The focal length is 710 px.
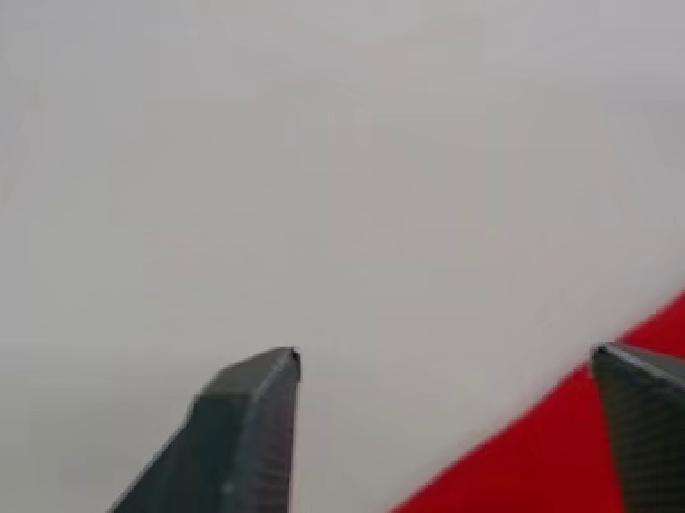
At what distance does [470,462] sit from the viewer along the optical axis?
142 mm

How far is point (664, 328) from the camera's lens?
184mm

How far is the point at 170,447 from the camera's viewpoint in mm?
69

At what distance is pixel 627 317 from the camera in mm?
185

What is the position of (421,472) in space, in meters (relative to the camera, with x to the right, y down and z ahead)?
(0.016, 0.044, 0.138)

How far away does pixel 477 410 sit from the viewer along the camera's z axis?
0.155 meters

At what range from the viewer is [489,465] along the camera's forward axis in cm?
14.1

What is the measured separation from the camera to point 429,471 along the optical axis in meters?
0.139

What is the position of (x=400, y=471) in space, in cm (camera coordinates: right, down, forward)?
(1.2, 4.3, 13.8)

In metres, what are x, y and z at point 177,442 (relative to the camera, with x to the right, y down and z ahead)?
(-0.016, 0.018, 0.068)

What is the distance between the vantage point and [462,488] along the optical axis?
5.31 inches

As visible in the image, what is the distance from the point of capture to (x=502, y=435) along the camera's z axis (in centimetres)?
14.9
